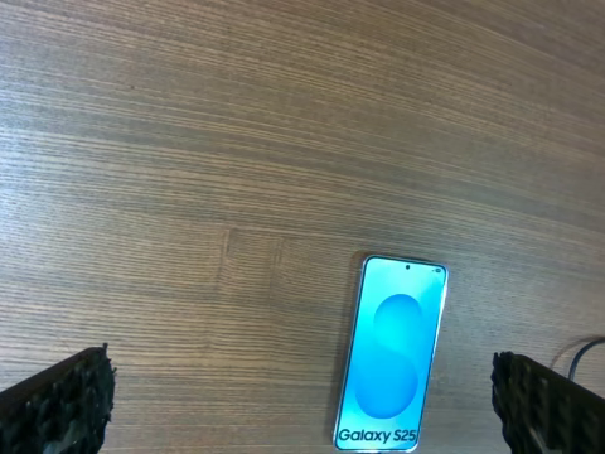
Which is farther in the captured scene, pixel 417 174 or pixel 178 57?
pixel 417 174

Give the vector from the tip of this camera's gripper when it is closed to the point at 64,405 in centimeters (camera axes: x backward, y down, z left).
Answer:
(1.6, 0.0, 4.7)

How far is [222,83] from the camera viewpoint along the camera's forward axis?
268mm

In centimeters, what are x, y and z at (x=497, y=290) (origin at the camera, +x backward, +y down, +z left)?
(-33.6, 5.3, -16.3)

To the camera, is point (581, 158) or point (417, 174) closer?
point (417, 174)

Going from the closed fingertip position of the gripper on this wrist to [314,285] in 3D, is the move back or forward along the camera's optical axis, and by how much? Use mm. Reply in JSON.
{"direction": "forward", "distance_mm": 198}

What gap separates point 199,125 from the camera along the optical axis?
266 millimetres

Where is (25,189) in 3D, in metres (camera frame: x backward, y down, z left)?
(-0.242, -0.022, 0.163)

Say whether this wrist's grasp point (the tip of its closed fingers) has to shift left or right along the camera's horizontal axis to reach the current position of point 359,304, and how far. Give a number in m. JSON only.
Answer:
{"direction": "right", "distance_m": 0.041}

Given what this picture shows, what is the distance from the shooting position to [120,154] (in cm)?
25.4

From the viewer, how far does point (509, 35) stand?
326 mm

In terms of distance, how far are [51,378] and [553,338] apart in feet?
1.299

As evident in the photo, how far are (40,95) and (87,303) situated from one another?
0.416 ft

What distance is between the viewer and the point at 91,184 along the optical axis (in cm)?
25.1

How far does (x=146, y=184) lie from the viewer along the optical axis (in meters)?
0.260

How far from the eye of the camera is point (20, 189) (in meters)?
0.241

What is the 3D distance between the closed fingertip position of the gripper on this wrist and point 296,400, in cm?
21.9

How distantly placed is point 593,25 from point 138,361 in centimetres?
45.3

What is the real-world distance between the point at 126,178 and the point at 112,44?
0.081 m

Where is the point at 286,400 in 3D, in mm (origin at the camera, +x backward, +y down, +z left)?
(-292, 124, 11)

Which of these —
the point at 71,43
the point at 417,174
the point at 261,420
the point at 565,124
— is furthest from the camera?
the point at 565,124

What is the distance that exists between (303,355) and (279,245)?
8.1cm

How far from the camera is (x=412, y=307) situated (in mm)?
305

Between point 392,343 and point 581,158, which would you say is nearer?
point 392,343

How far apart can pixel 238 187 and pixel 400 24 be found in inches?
6.69

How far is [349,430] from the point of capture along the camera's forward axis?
0.298m

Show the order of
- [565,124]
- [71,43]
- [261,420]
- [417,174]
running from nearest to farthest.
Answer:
[71,43] → [261,420] → [417,174] → [565,124]
